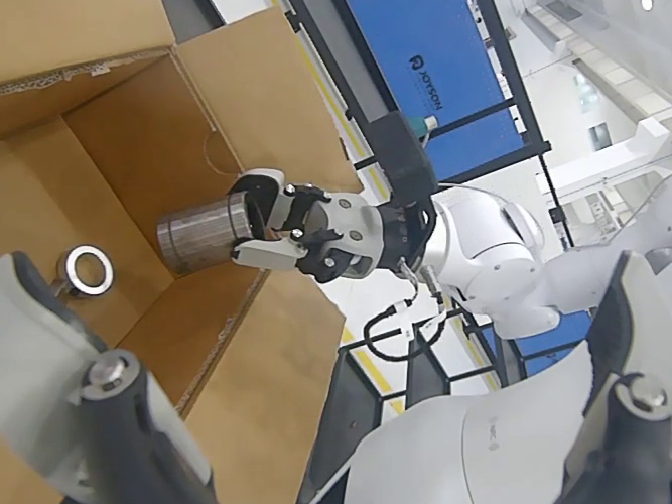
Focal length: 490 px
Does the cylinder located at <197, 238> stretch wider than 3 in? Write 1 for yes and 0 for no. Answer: 0
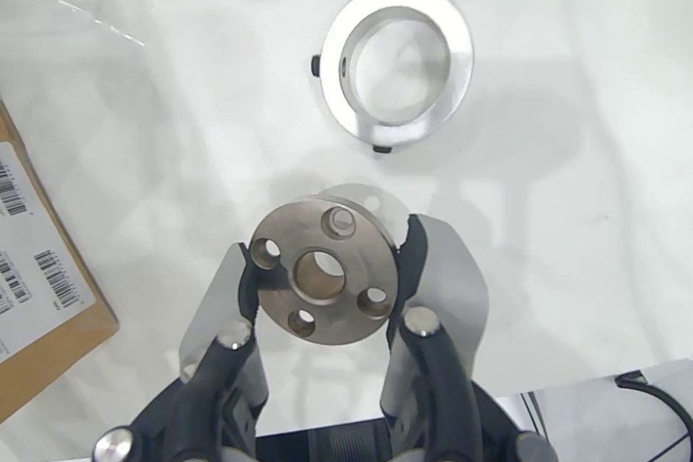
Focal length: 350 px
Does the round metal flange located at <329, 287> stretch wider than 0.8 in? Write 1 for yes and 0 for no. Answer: 1
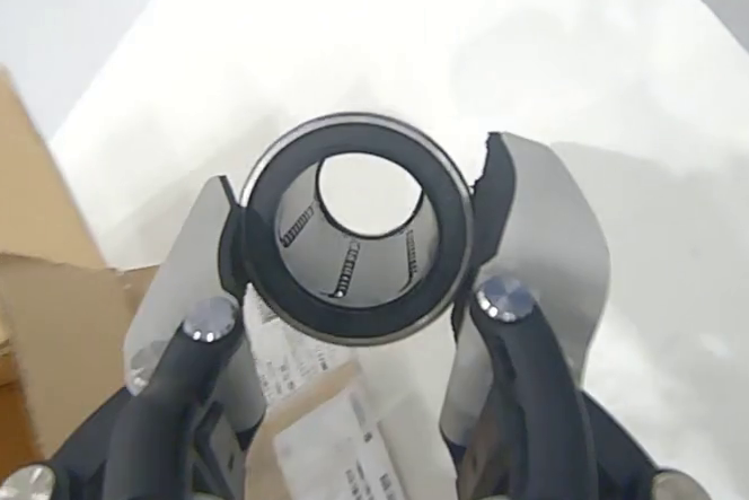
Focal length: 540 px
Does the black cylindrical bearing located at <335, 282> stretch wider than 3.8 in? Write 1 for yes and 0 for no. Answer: 0
